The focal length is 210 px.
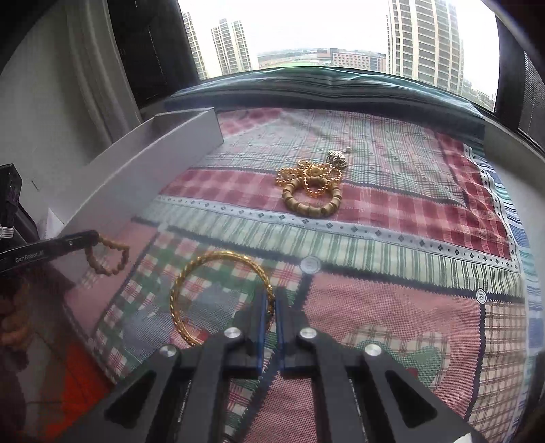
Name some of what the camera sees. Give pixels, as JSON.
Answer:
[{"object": "gold bangle", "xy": [218, 293]}]

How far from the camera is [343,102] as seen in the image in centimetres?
47.0

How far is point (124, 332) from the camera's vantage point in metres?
0.20

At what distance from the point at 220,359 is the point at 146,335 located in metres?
0.20

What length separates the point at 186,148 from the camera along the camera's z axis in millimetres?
393

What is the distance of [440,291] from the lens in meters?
0.18

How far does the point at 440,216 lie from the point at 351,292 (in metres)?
0.20

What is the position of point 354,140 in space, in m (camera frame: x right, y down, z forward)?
(0.181, -0.202, 0.386)

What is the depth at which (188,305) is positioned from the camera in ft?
0.73

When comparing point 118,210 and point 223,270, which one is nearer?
point 223,270

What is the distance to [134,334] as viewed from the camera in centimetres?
19.8

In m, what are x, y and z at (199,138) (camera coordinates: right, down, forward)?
(-0.153, -0.213, 0.410)

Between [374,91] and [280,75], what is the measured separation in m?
0.28

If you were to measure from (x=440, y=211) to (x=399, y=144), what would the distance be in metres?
0.21

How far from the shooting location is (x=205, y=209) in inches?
12.59

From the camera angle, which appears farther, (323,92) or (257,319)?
(323,92)

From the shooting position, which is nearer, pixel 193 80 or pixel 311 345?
pixel 311 345

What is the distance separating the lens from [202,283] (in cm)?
23.9
